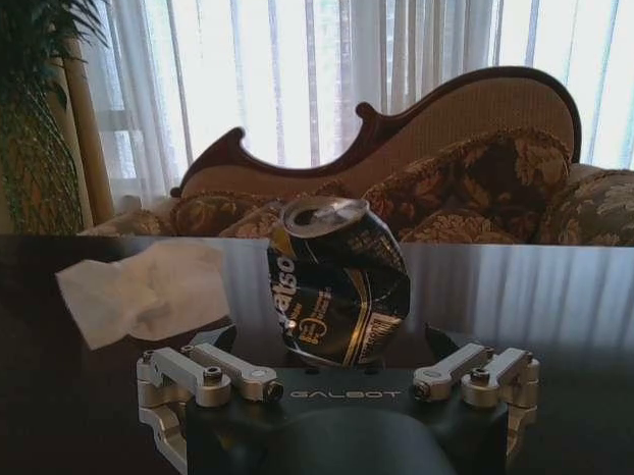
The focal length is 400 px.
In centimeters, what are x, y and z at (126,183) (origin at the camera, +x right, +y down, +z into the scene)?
(-125.0, -35.2, 260.3)

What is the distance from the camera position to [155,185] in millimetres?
2533

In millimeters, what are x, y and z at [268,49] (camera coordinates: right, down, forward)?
(-262, -1018, 2157)

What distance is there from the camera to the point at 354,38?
2072 mm

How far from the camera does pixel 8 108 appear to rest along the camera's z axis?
5.524 ft

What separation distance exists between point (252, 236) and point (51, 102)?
1.298m

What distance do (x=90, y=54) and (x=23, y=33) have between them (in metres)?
0.769

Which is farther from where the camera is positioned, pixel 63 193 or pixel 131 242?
pixel 63 193

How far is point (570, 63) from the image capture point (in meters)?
1.953

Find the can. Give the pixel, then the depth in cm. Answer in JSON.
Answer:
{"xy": [337, 285], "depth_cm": 22.4}

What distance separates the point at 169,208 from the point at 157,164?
964 millimetres

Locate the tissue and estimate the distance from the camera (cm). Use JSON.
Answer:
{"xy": [145, 291], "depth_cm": 29.9}

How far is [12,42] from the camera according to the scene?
1.588 meters

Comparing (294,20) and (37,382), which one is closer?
(37,382)

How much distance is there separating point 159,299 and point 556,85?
5.321 ft

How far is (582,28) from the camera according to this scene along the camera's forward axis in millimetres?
1904

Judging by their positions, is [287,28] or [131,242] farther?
[287,28]

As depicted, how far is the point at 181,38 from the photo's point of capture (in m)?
2.219

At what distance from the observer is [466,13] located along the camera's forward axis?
197.7cm
